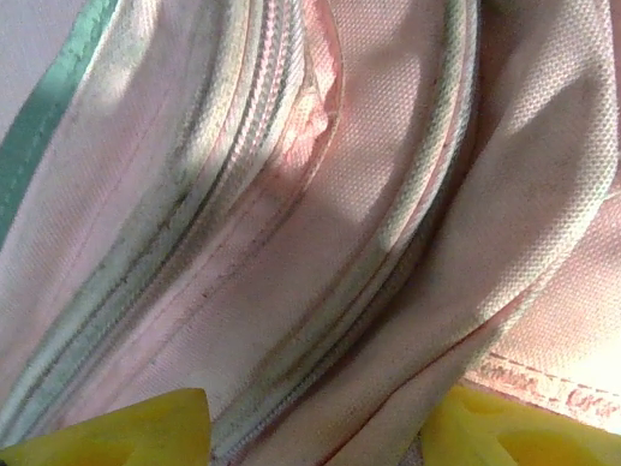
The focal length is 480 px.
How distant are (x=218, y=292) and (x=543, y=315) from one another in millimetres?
69

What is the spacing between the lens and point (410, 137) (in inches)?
3.50

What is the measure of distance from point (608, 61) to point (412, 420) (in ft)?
0.226

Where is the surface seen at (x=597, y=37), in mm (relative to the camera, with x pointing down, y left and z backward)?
(-32, -46, -77)

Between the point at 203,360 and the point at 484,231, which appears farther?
the point at 203,360

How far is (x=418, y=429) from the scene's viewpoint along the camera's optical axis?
0.086 meters

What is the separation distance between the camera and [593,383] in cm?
8.7

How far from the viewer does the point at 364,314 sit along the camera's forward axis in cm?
9.6

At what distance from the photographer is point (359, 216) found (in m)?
0.093

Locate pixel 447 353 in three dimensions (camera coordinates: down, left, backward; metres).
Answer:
(0.022, -0.025, -0.086)

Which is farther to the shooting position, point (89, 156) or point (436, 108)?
point (89, 156)

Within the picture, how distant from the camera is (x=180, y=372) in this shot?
0.111 m

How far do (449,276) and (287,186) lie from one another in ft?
0.124

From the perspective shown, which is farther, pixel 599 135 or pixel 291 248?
pixel 291 248

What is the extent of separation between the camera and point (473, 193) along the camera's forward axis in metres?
0.089

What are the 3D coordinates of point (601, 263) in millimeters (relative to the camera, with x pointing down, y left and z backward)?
(5, -51, -83)

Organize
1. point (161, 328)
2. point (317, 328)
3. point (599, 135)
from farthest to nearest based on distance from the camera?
point (161, 328), point (317, 328), point (599, 135)

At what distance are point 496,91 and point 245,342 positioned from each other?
72 mm

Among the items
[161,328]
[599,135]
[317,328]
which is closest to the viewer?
[599,135]

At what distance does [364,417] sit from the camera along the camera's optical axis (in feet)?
0.298

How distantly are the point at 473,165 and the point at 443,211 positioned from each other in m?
0.011

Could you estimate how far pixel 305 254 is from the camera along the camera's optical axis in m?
0.099

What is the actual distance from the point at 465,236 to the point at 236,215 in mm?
48
